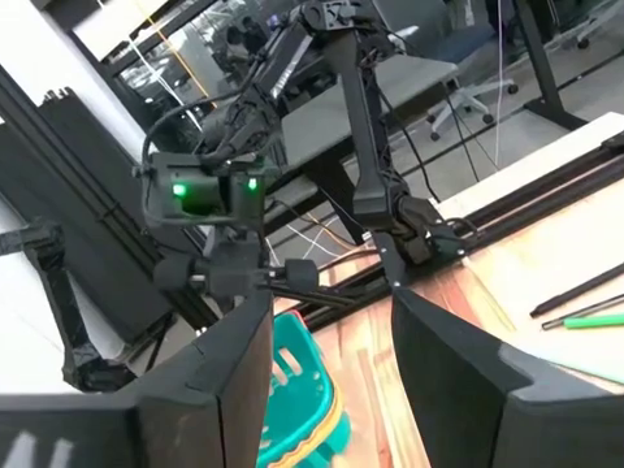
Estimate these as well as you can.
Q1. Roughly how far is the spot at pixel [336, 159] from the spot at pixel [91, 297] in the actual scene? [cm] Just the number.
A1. 266.7

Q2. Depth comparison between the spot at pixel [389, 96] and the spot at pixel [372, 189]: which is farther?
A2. spot at pixel [389, 96]

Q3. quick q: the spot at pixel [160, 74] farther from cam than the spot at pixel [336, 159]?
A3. yes

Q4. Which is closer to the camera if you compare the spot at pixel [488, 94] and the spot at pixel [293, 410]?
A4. spot at pixel [293, 410]

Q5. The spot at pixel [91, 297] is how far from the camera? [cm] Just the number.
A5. 304.4

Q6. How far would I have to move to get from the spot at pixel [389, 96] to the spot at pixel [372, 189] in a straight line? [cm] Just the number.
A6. 57.4

